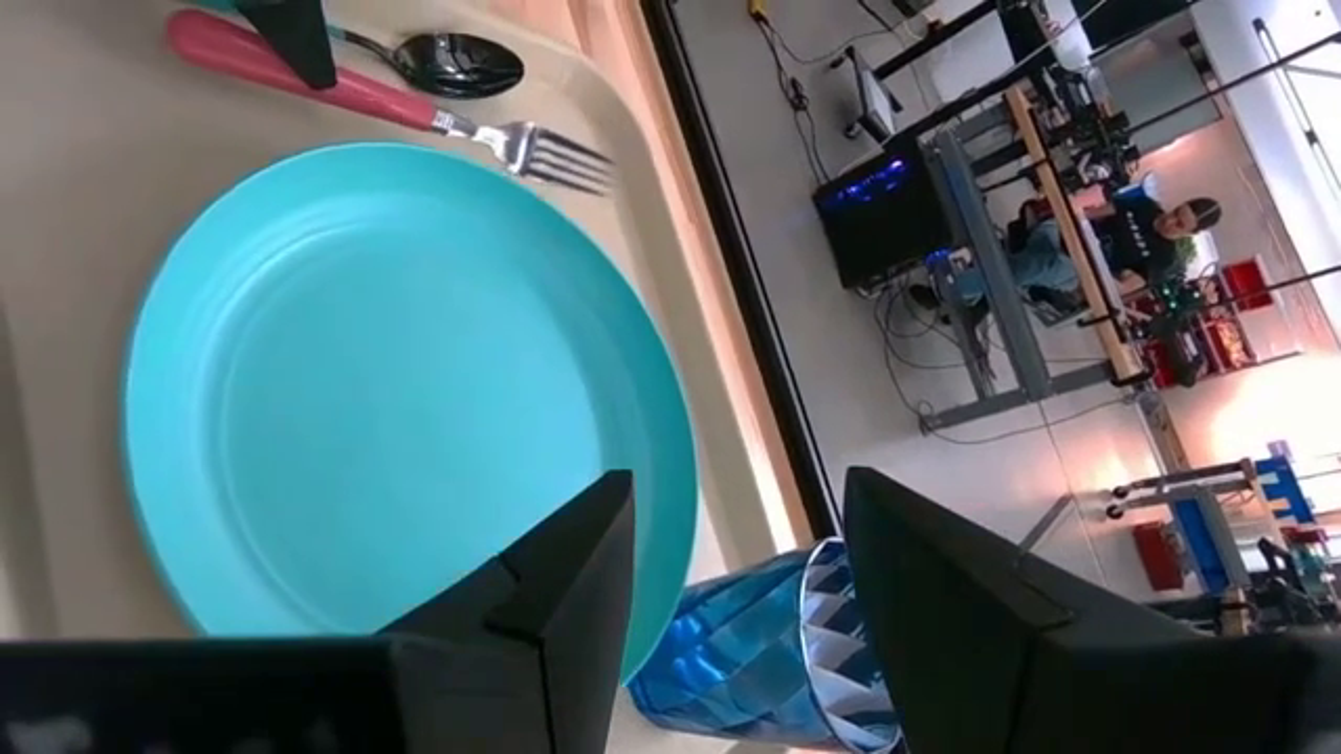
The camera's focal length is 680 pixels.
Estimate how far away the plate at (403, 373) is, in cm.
28.0
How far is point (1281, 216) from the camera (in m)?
3.517
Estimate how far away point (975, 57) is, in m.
3.495
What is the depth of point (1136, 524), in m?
3.721
